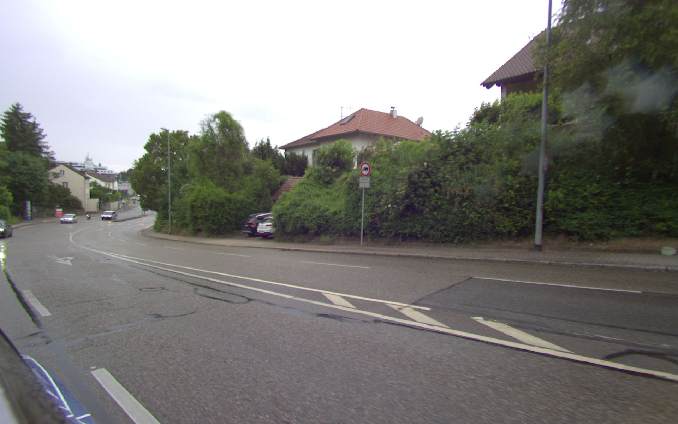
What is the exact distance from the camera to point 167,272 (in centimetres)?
1042

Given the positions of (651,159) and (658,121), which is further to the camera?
(651,159)

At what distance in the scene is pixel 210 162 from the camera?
101ft

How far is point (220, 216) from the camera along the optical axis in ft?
90.2

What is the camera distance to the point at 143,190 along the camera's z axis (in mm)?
46413

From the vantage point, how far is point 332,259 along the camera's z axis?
1357 cm

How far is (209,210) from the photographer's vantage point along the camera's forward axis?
27090 millimetres

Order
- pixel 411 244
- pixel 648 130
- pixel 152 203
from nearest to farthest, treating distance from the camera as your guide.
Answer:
1. pixel 648 130
2. pixel 411 244
3. pixel 152 203

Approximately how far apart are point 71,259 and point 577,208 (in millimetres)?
19100

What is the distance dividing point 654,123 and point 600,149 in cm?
136

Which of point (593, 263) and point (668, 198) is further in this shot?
point (668, 198)

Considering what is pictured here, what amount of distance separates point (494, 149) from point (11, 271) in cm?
1754

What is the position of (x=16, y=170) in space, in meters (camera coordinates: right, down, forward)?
(-53.14, -6.49, 58.91)

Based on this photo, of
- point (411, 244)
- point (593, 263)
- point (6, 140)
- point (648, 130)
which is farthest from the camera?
point (6, 140)

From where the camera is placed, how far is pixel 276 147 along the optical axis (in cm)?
4470

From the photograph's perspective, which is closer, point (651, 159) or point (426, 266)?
point (426, 266)

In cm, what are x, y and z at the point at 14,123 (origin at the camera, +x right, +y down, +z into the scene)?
(-6027, -1597, 6655)

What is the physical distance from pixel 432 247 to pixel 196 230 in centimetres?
2185

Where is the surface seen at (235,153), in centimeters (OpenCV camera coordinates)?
(-876, -494, 3151)

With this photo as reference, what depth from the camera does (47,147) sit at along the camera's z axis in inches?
2899

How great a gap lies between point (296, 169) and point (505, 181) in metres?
26.0

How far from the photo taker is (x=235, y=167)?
103ft

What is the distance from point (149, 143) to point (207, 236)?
27.7 m
